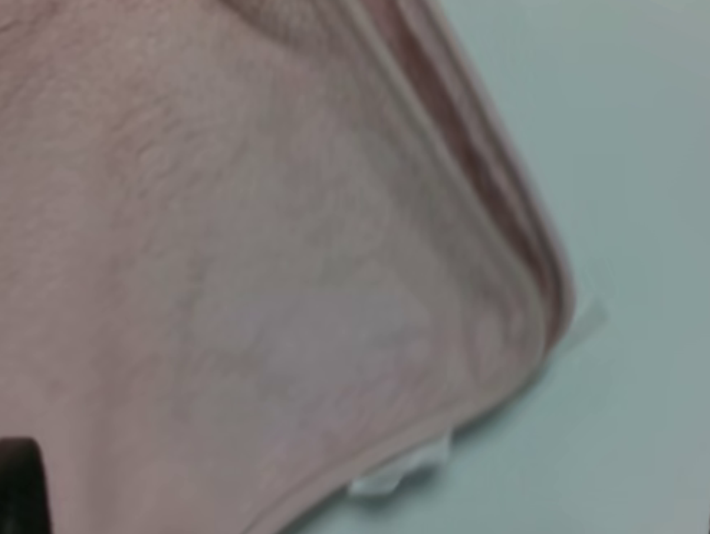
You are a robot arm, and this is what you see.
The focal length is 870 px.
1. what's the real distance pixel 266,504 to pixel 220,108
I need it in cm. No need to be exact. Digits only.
11
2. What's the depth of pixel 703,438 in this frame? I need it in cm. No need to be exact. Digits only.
28
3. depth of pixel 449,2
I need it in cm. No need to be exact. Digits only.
25
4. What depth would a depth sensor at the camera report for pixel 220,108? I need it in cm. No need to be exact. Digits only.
23
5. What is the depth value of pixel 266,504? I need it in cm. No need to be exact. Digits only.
24
